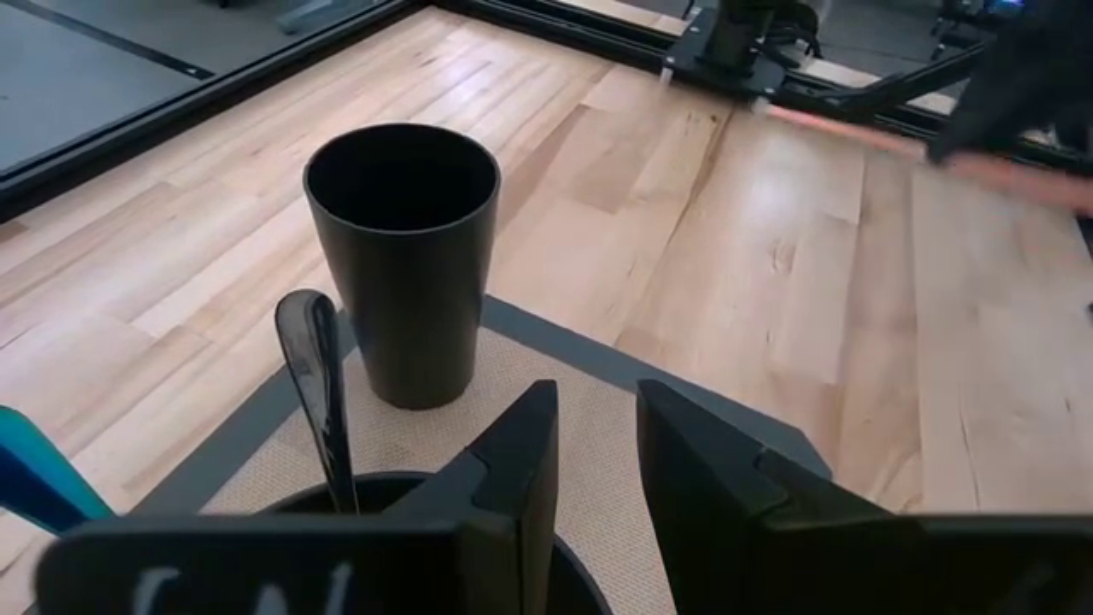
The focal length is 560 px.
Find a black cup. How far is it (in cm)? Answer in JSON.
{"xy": [405, 257], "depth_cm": 20.9}
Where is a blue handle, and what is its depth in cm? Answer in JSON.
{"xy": [36, 475], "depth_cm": 15.0}
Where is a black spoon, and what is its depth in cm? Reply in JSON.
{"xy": [315, 385], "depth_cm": 18.6}
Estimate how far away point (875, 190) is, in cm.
52.4
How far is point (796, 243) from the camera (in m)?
0.45
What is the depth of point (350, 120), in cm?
49.0
